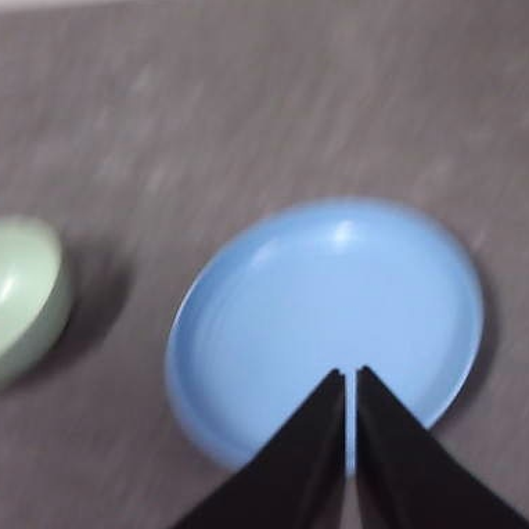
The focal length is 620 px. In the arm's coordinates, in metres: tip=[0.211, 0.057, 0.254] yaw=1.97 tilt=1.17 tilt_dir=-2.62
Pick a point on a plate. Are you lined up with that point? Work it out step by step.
Plate: at (324, 319)
Going straight down, the gripper lands: below the image
Gap right in the image ≈ -0.079 m
Gap up in the image ≈ 0.194 m
Image right, in the arm's axes = (cos(yaw), sin(yaw)) = (cos(1.97), sin(1.97)) = (-0.389, 0.921)
Image up, in the arm's axes = (-sin(yaw), cos(yaw)) = (-0.921, -0.389)
Move = gap right × image right + gap up × image up = -0.079 × (-0.389, 0.921) + 0.194 × (-0.921, -0.389) = (-0.148, -0.148) m
Goal = tip + move = (0.211, 0.057) + (-0.148, -0.148) = (0.063, -0.091) m
Length of the move = √((-0.148)² + (-0.148)²) = 0.209 m
Lined up (within 0.02 m)? 0.209 ≥ 0.02, so no
